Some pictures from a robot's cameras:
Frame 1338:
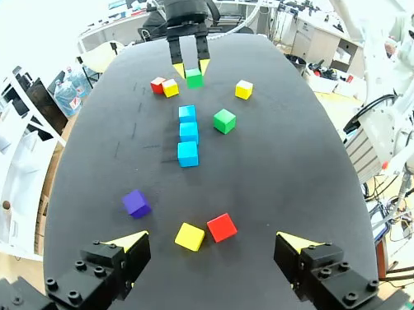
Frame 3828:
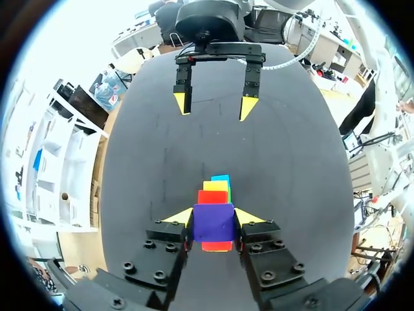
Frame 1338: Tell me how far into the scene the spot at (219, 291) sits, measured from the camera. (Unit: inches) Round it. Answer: 7 inches
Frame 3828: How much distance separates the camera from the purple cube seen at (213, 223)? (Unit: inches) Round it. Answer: 4 inches
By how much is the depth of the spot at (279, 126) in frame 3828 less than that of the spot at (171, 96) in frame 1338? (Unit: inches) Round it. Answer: 5 inches
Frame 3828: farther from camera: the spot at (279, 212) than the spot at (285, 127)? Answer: no
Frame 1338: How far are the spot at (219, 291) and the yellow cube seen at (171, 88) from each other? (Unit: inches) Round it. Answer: 16 inches
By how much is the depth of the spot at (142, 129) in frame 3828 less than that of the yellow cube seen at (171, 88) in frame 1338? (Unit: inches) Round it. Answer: 2 inches
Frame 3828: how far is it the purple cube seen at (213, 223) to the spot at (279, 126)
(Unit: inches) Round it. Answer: 11 inches
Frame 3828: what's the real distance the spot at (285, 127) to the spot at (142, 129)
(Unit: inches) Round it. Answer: 14 inches
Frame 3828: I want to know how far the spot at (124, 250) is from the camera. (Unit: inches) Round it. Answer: 9 inches
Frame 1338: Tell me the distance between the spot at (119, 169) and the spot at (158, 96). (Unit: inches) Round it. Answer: 8 inches
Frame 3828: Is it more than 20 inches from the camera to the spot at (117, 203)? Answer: no
